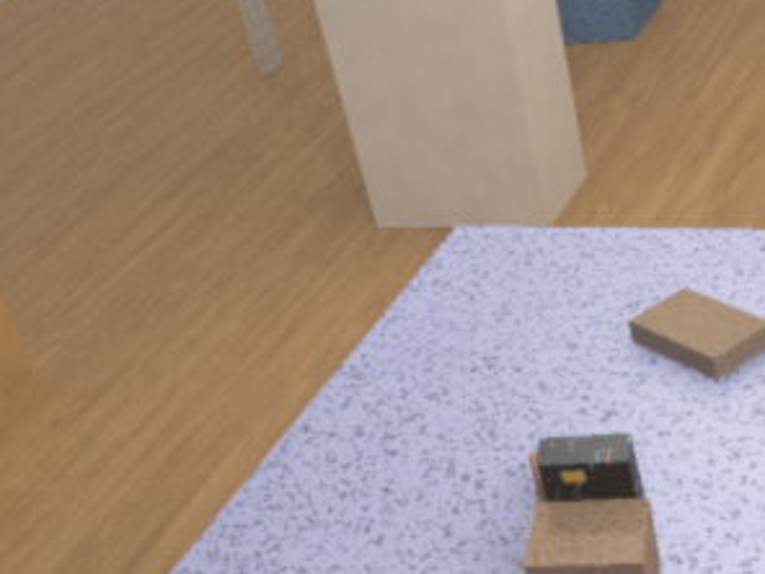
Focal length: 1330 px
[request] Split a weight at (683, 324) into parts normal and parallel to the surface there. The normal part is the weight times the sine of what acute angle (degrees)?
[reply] 90
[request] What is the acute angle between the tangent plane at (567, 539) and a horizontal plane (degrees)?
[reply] 0
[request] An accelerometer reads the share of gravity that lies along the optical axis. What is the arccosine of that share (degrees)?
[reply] 62
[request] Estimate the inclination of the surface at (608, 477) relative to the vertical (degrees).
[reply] 10
